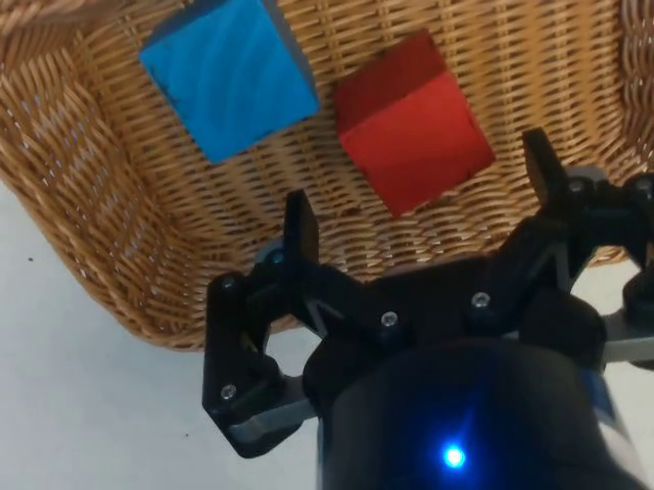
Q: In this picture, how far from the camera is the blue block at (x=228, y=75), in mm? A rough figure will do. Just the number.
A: 236
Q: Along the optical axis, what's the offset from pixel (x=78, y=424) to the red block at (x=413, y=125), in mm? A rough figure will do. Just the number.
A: -212
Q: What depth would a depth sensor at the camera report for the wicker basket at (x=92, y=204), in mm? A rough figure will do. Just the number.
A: 286
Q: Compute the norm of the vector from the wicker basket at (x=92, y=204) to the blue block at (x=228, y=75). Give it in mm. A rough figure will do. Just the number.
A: 98
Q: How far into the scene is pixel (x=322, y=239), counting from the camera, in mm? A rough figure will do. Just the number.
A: 329
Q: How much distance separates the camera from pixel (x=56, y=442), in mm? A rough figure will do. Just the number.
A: 471
